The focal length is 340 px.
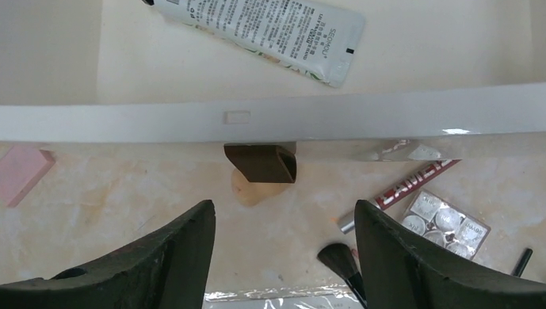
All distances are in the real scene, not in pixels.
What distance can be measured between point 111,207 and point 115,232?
0.090 ft

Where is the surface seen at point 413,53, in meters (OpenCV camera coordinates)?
(0.067, -0.048, 0.160)

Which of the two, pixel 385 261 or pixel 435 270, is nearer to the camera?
pixel 435 270

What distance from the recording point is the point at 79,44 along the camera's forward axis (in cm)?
19.3

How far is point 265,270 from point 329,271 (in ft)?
0.197

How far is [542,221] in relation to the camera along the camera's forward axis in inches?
10.54

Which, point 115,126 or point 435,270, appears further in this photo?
point 115,126

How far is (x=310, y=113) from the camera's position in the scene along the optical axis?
104 millimetres

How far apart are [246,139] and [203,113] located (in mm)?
18

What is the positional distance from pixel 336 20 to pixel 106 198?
32.1cm

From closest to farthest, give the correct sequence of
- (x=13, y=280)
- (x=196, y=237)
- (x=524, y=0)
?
(x=196, y=237) → (x=524, y=0) → (x=13, y=280)

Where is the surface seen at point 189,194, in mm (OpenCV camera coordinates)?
(-85, 41, 355)

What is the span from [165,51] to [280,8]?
0.070m

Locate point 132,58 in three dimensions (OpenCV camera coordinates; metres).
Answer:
(-0.079, -0.055, 0.200)

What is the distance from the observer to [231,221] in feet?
1.113

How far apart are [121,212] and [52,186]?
0.097 metres

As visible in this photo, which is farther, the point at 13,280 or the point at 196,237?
the point at 13,280

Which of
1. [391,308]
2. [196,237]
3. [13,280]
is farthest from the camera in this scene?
[13,280]

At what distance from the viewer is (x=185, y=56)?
0.627ft

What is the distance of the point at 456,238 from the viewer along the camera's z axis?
0.280 m

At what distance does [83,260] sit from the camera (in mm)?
377

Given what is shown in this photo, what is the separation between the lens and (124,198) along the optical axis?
37.5cm

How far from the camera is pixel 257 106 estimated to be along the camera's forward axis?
108 mm
